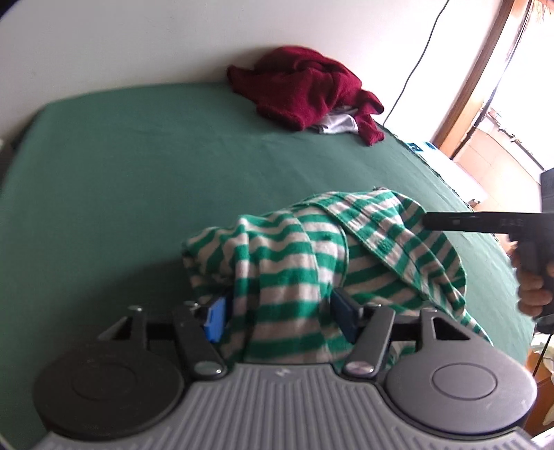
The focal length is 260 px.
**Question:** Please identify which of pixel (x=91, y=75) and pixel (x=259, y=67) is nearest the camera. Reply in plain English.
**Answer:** Pixel (x=91, y=75).

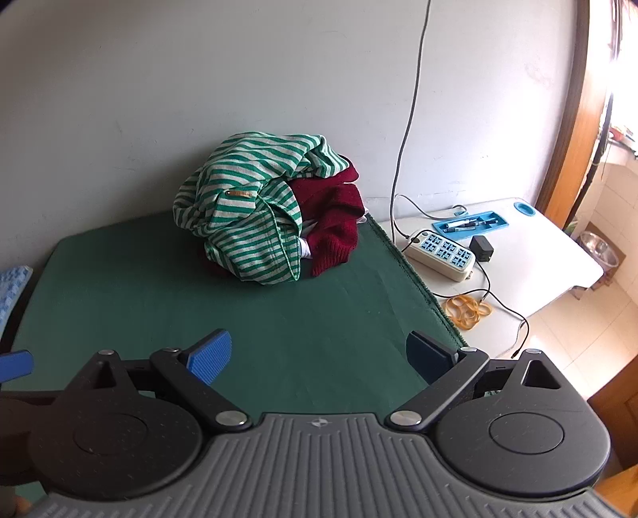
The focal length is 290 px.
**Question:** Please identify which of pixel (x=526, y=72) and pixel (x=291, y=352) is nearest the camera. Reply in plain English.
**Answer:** Pixel (x=291, y=352).

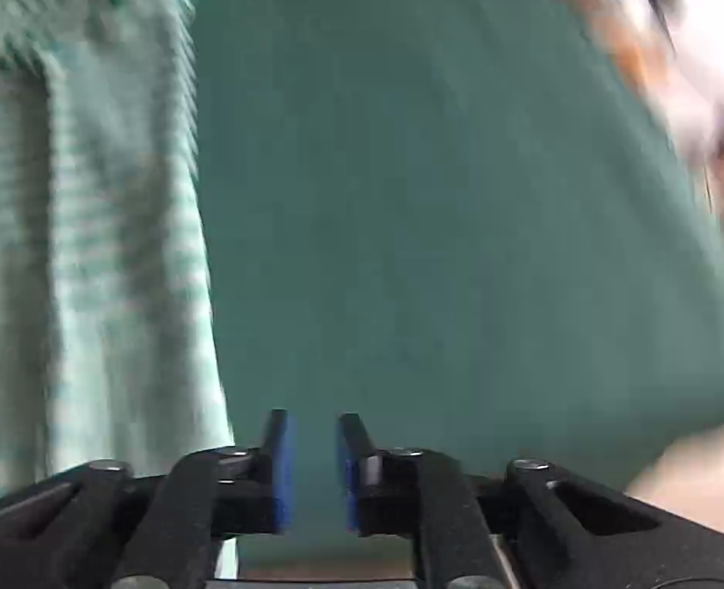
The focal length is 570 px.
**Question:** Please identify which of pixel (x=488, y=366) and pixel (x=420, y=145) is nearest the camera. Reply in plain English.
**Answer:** Pixel (x=488, y=366).

